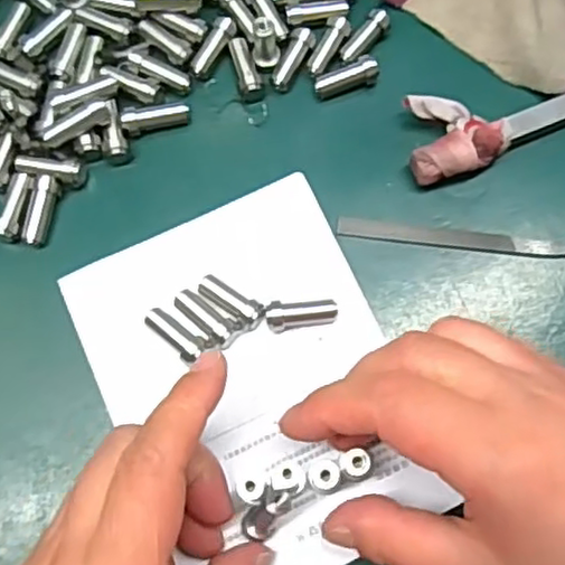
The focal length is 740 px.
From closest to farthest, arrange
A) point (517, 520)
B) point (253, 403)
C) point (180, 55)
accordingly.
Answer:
point (517, 520), point (253, 403), point (180, 55)

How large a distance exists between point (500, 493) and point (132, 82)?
211 mm

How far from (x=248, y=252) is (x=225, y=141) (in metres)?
0.051

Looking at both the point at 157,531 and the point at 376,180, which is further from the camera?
the point at 376,180

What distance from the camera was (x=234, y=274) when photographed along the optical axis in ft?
0.932

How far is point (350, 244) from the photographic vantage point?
292 mm

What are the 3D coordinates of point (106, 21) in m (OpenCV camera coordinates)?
(-0.074, -0.110, 0.313)

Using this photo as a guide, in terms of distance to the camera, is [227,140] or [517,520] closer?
[517,520]

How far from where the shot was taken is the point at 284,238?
29.0 centimetres

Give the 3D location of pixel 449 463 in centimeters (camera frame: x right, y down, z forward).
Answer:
(4.7, 5.1, 20.6)

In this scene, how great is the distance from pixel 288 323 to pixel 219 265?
35 mm

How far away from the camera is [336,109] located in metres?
0.309

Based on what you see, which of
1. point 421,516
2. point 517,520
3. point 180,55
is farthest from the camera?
point 180,55

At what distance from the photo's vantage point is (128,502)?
8.05 inches

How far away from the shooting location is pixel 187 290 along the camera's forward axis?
28.4 centimetres

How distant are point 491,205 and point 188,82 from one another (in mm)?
134

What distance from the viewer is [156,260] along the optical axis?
0.288 m

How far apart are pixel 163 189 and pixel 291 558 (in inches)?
5.94

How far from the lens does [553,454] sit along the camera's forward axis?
0.658 feet

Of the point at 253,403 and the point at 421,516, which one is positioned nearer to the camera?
the point at 421,516

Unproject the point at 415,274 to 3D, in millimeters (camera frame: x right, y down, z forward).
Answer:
(53, -3, 289)

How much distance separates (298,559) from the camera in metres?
0.262

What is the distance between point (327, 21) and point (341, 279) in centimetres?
11.1
